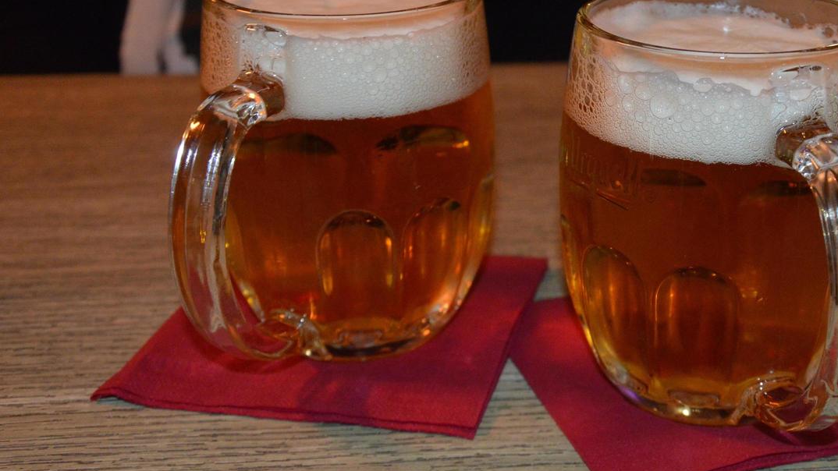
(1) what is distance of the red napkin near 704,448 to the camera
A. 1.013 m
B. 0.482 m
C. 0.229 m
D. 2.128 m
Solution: B
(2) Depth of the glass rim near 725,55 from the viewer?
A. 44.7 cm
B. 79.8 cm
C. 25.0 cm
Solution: A
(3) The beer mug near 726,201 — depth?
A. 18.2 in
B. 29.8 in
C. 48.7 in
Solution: A
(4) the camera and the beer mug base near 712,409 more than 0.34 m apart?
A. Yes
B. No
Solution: A
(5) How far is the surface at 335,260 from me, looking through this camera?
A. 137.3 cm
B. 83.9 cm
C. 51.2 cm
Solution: C
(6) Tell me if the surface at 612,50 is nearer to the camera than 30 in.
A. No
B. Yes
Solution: B
